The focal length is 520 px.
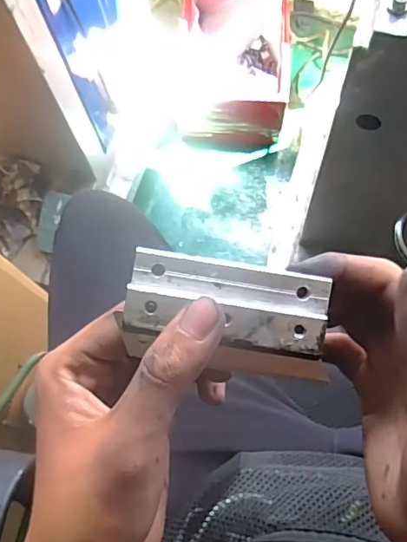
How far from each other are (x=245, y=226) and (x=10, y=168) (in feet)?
1.624

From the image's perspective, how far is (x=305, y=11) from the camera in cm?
127.7

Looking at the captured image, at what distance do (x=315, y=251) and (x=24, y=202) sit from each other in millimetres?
572

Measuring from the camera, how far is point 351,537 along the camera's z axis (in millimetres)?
306

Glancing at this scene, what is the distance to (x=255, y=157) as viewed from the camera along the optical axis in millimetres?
1194

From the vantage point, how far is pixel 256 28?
3.950 feet

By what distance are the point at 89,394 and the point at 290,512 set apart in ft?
0.608

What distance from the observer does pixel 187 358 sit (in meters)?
0.191

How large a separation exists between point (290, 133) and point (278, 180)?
12.4 cm

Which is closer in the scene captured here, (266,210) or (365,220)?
(365,220)

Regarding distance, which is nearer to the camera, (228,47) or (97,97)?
(97,97)

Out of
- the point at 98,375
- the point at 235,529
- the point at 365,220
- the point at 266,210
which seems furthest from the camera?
the point at 266,210

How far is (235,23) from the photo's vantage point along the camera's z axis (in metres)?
1.197

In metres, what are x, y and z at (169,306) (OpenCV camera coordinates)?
(-0.013, 0.014, 0.206)

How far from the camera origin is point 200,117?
1191 millimetres

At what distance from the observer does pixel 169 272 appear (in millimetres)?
210

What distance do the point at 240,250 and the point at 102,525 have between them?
96.2 cm

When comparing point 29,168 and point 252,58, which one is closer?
point 29,168

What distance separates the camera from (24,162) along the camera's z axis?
39.99 inches

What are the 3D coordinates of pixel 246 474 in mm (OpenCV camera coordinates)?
(30, 145, 373)

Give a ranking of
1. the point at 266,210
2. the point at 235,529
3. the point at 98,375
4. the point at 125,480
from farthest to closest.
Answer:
1. the point at 266,210
2. the point at 235,529
3. the point at 98,375
4. the point at 125,480

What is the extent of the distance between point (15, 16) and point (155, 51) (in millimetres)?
573

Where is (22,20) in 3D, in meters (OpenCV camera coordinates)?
(-0.232, -0.320, 0.657)
